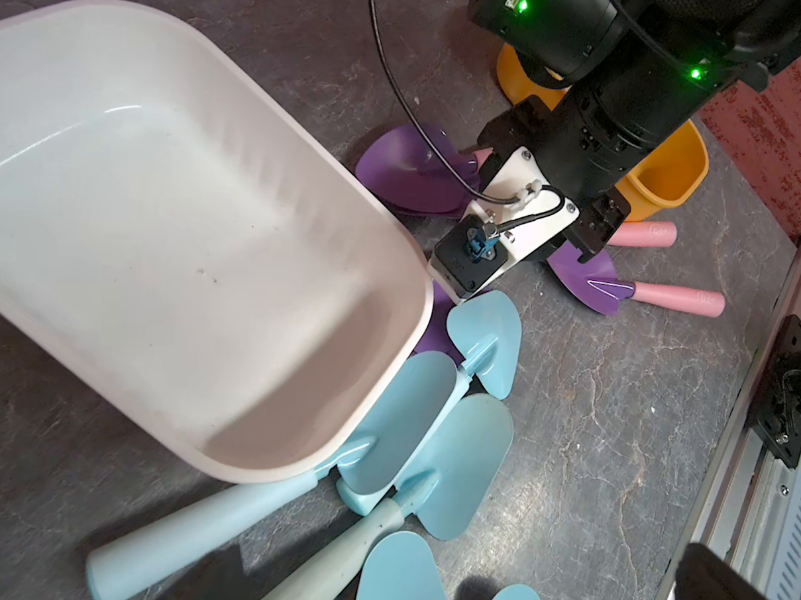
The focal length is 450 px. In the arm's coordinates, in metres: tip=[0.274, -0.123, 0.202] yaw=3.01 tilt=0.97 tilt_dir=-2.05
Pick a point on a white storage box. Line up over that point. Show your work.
White storage box: at (70, 149)
Where the gripper would land: (307, 544)
Error right in the picture ~ -0.162 m
Error up in the picture ~ 0.200 m
Picture right, in the arm's axes = (cos(yaw), sin(yaw)) = (cos(3.01), sin(3.01)) = (-0.991, 0.131)
Picture up, in the arm's axes = (-sin(yaw), cos(yaw)) = (-0.131, -0.991)
Move = error right * picture right + error up * picture up = -0.162 * (-0.991, 0.131) + 0.200 * (-0.131, -0.991) = (0.134, -0.219) m
Target = tip + move = (0.274, -0.123) + (0.134, -0.219) = (0.408, -0.342) m
Length of the move = sqrt(0.134**2 + (-0.219)**2) = 0.257 m
Lined up before the move (within 0.02 m)? 0.257 >= 0.02, so no
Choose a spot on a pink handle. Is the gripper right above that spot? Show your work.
Pink handle: at (693, 300)
Where the gripper would land: (307, 544)
Error right in the picture ~ 0.352 m
Error up in the picture ~ 0.204 m
Picture right, in the arm's axes = (cos(yaw), sin(yaw)) = (cos(3.01), sin(3.01)) = (-0.991, 0.131)
Picture up, in the arm's axes = (-sin(yaw), cos(yaw)) = (-0.131, -0.991)
Move = error right * picture right + error up * picture up = 0.352 * (-0.991, 0.131) + 0.204 * (-0.131, -0.991) = (-0.376, -0.156) m
Target = tip + move = (0.274, -0.123) + (-0.376, -0.156) = (-0.102, -0.279) m
Length of the move = sqrt((-0.376)**2 + (-0.156)**2) = 0.407 m
Lined up (within 0.02 m)? 0.407 >= 0.02, so no
